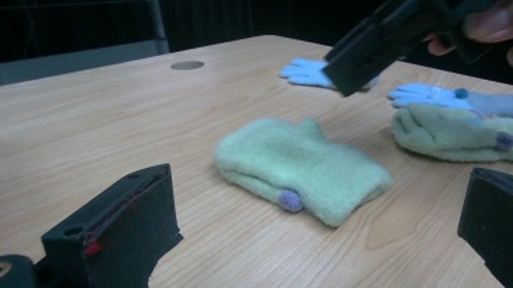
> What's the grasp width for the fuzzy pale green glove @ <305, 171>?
10.5 cm wide.
